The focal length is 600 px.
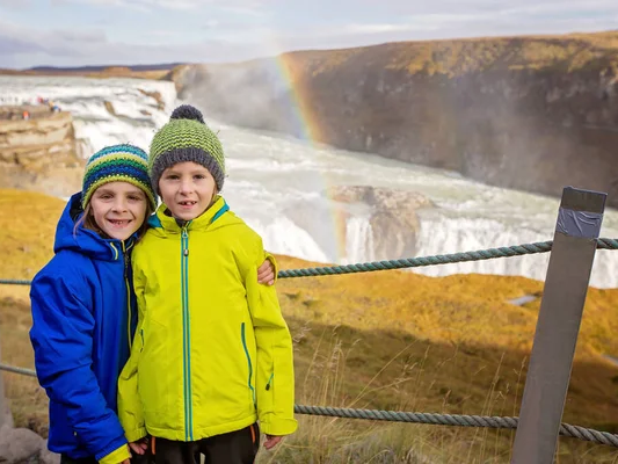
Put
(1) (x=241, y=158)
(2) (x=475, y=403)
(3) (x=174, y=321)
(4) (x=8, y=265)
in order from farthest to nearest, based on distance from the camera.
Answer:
1. (1) (x=241, y=158)
2. (4) (x=8, y=265)
3. (2) (x=475, y=403)
4. (3) (x=174, y=321)

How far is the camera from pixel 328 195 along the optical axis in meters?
22.7

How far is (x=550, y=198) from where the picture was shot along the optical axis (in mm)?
30014

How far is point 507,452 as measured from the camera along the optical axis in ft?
17.0

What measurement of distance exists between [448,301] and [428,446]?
32.4 feet

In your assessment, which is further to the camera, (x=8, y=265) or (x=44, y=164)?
(x=44, y=164)

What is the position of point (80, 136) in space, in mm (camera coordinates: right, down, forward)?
(-8287, -3470, 21679)

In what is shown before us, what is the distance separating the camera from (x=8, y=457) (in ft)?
9.42

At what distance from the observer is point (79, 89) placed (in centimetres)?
2804

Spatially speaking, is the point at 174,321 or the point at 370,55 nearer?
the point at 174,321

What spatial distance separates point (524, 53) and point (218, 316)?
41.9 meters

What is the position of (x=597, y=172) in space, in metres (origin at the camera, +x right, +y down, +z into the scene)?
(14.58, -3.02, 30.62)

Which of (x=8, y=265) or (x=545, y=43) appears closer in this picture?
(x=8, y=265)

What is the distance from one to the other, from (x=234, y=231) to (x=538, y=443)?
1.01 m

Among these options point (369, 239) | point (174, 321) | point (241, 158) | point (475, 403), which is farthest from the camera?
point (241, 158)

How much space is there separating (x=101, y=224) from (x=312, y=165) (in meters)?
27.8

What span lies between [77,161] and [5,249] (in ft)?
28.2

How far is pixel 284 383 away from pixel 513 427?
2.33 feet

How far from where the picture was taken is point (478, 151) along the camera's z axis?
119 ft

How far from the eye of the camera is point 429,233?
19661 millimetres

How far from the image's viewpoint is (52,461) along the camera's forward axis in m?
2.89

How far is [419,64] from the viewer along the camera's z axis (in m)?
44.3

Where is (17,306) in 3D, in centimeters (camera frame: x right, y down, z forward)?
(-501, 129, 1027)
